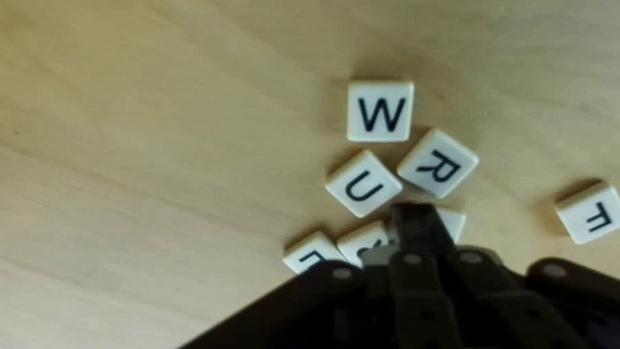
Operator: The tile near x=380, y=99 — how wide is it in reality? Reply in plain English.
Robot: From the image, the width of the tile near x=380, y=99 is estimated at 1.8 centimeters.
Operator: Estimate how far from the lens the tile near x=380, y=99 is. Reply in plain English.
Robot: The tile near x=380, y=99 sits 14.5 centimeters from the camera.
